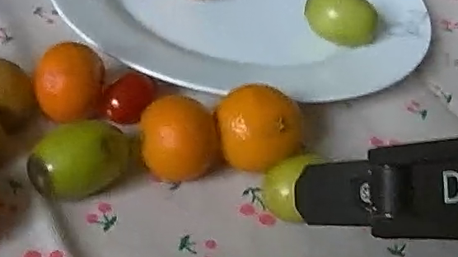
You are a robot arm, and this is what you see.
(1) The green fruit located at x=338, y=16 stays put; if you carried the orange located at x=261, y=128 there, would you move it right or left across the image?
Solution: Right.
(2) Would the robot find the orange located at x=261, y=128 too wide for its fingers, which open to 2 centimeters?
Solution: Yes.
(3) To drag the green fruit located at x=338, y=16 across to the orange located at x=261, y=128, does it go up or down in the image?
Solution: Down.
